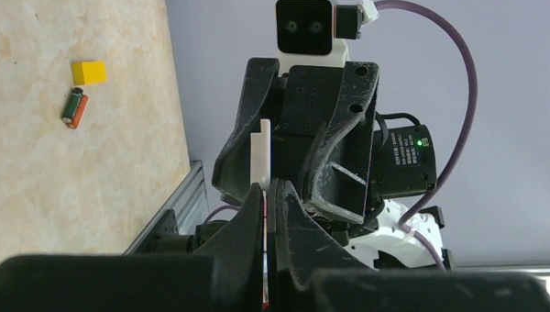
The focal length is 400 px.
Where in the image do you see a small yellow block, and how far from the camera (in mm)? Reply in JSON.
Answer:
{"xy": [89, 72], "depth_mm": 446}

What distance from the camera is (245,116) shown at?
23.0 centimetres

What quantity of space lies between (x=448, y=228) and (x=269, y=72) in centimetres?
76.9

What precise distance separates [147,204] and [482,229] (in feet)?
2.352

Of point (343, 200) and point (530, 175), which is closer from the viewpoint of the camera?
point (343, 200)

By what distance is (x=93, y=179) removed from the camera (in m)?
0.468

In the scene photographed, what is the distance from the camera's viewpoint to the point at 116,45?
53.4cm

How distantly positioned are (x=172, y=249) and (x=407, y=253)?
1.110 feet

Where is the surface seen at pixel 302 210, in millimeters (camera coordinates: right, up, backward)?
(8, -17, -122)

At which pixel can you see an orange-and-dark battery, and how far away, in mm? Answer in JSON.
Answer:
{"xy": [74, 108], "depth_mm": 420}

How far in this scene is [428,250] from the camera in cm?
49.1

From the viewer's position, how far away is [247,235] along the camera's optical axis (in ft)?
0.311

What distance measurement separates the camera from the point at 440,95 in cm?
79.4

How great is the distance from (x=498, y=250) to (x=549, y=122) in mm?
301

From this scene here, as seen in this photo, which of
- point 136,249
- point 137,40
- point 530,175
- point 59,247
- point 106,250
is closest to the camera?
point 59,247

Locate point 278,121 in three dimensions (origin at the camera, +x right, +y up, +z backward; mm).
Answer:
(2, 23, -258)

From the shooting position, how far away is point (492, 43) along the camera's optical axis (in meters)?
0.752

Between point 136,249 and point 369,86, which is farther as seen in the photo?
point 136,249

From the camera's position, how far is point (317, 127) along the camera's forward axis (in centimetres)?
25.3
